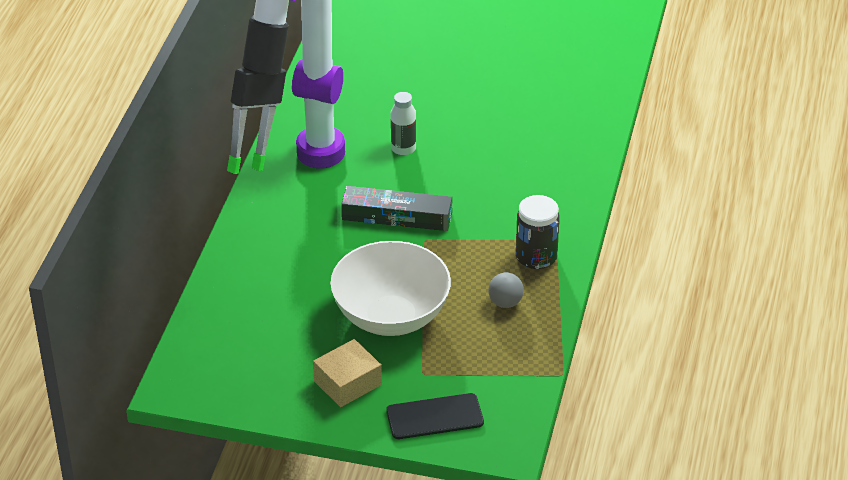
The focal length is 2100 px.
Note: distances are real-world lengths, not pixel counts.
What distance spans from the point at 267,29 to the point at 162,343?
1.741ft

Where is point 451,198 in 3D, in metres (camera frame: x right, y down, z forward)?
(0.046, -0.070, 3.525)

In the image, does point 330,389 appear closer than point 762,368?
Yes

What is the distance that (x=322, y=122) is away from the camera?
359.0 centimetres

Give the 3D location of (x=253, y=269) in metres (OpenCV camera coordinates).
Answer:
(-0.280, 0.048, 3.451)

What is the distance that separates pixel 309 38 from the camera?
348.0 cm

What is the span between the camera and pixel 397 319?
3.36 m

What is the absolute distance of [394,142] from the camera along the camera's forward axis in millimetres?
3656

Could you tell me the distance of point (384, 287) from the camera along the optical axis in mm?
3406

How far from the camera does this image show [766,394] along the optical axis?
14.247 feet

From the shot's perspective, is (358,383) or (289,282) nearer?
(358,383)

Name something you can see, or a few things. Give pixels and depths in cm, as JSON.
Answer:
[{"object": "box", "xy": [396, 208], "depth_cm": 350.6}]

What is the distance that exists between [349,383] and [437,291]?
0.827 feet

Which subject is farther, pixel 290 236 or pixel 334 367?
pixel 290 236

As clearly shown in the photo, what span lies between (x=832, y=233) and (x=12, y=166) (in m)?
1.89

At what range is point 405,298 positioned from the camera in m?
3.39

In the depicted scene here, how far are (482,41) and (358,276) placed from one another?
70.5 centimetres

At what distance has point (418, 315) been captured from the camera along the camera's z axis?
3.36 meters
